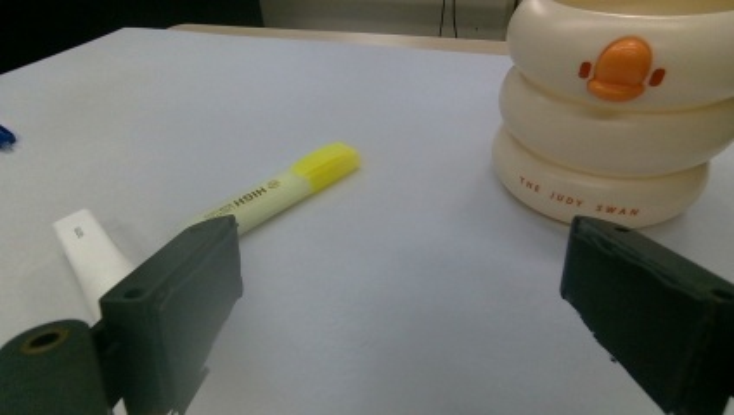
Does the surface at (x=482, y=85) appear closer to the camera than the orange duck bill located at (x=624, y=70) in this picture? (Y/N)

N

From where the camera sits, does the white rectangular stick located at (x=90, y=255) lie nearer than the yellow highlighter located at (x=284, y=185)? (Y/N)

Y

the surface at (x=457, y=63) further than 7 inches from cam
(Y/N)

Y

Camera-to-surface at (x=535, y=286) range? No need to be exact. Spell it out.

seven inches

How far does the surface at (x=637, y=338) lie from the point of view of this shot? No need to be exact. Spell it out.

three inches

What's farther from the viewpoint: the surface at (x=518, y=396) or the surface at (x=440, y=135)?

the surface at (x=440, y=135)

